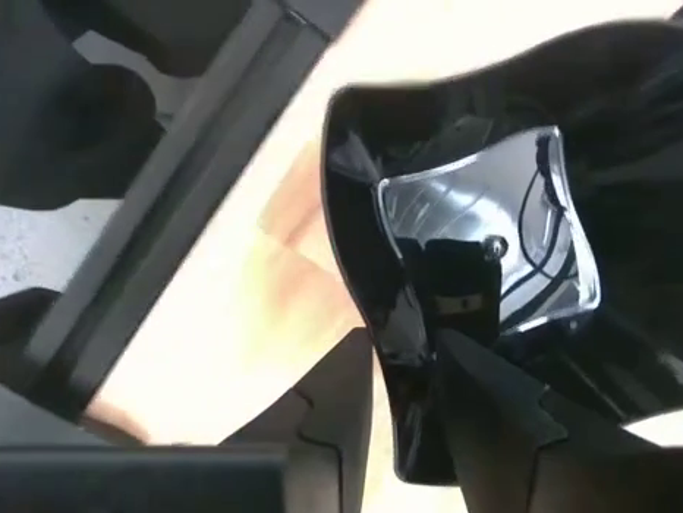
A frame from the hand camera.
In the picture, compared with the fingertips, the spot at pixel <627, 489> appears lower.
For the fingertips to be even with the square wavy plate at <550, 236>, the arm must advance 1.0 centimetres.
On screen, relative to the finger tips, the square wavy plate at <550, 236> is higher.
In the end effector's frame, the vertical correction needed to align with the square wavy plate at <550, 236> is 2.5 centimetres up.
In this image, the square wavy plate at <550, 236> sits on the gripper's right.
